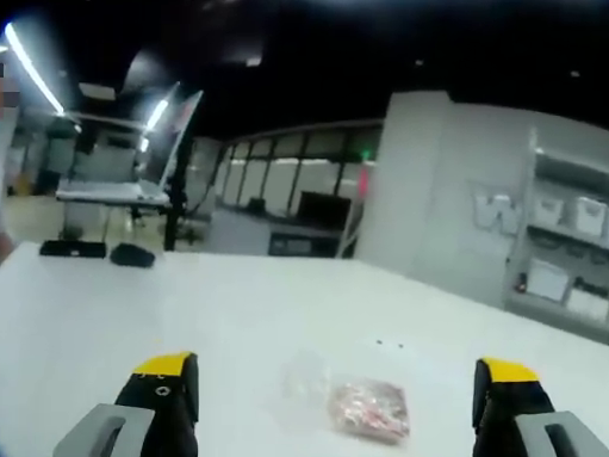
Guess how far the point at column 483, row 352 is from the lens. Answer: Depth: 32.7 cm.
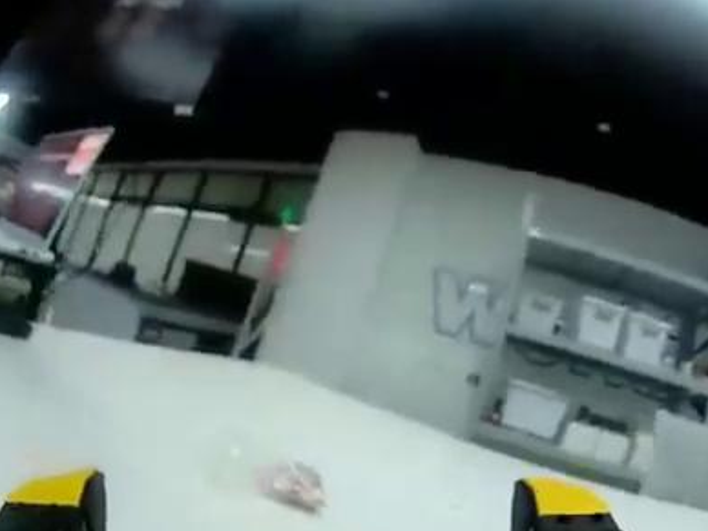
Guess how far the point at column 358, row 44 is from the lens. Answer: Depth: 253.4 cm.
